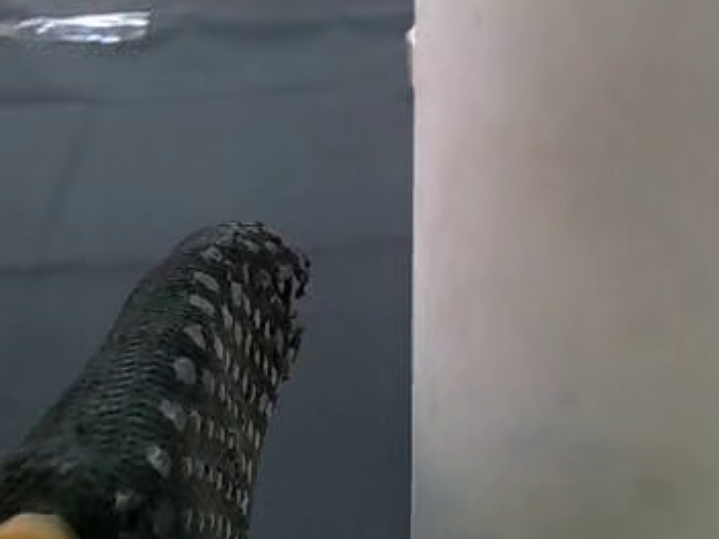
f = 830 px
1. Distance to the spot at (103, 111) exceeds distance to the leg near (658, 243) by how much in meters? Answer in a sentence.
Relative to the camera, the spot at (103, 111) is deeper than the leg near (658, 243) by 0.458 m.
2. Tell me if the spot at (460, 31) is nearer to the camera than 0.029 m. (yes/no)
No
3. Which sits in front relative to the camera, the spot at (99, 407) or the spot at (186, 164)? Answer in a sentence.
Of the spot at (99, 407) and the spot at (186, 164), the lower depth value goes to the spot at (99, 407).
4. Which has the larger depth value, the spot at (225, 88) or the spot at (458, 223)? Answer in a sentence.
When the spot at (225, 88) and the spot at (458, 223) are compared by camera distance, the farther is the spot at (225, 88).
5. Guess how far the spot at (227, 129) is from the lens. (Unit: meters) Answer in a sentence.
Along the camera's viewing axis, the spot at (227, 129) is 0.489 m out.
